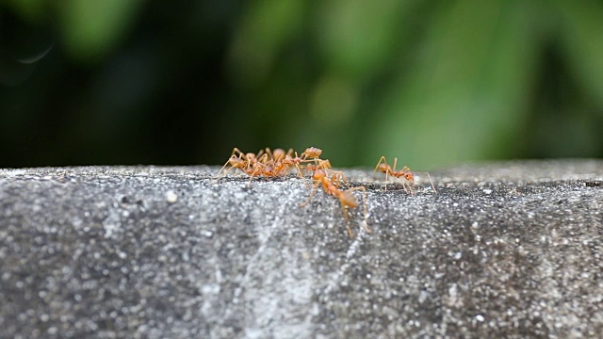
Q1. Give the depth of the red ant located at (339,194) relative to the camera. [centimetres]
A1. 17.7

